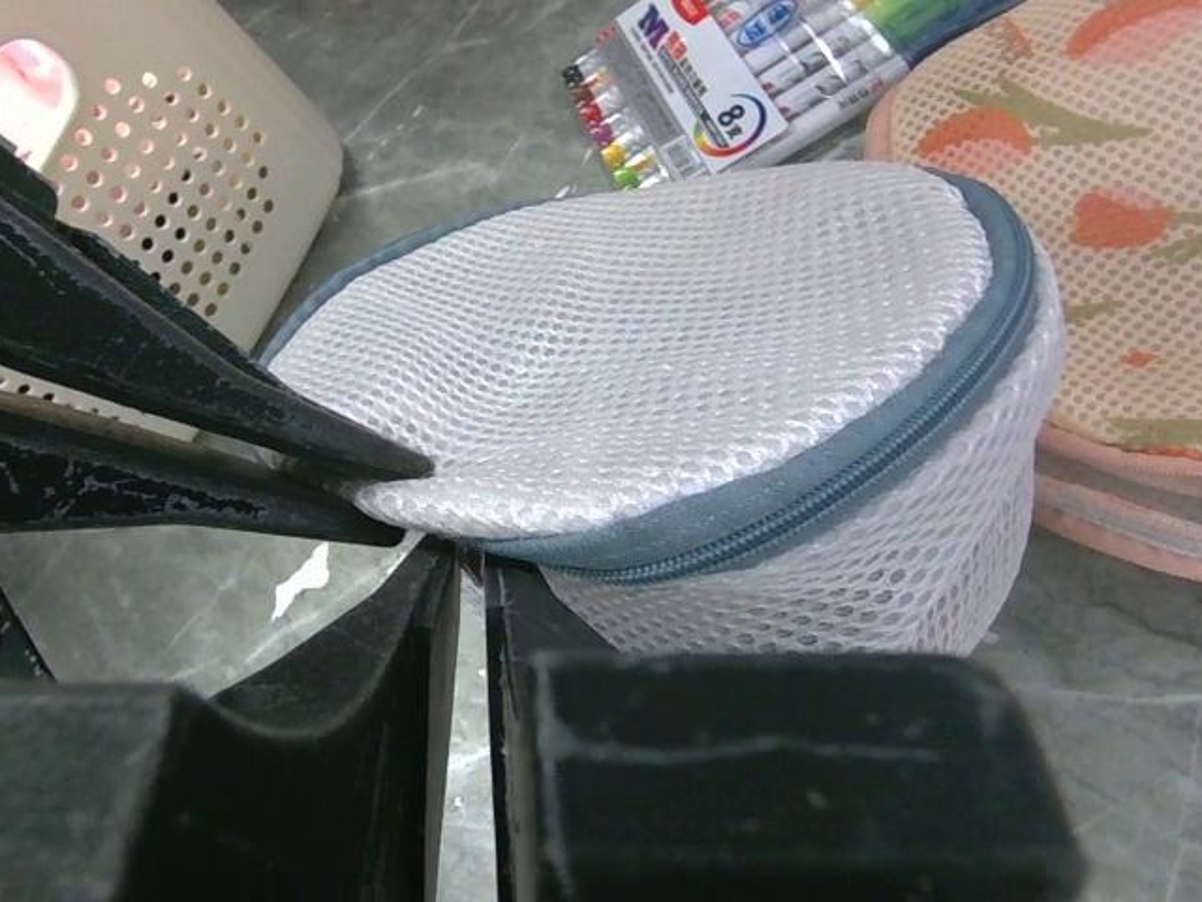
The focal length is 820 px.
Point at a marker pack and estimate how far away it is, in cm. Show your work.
Pixel: (714, 83)
Edge pixels: (576, 104), (944, 42)
Apparent span = √((944 − 576)² + (104 − 42)²) = 373 px
True span ≈ 13.2 cm
Depth = focal length × true span ÷ apparent span = 820 × 13.2 ÷ 373 = 29.0 cm
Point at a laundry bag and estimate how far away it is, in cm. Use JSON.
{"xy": [1101, 104], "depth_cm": 22.2}
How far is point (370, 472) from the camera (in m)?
0.131
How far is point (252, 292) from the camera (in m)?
0.365
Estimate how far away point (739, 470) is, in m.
0.114
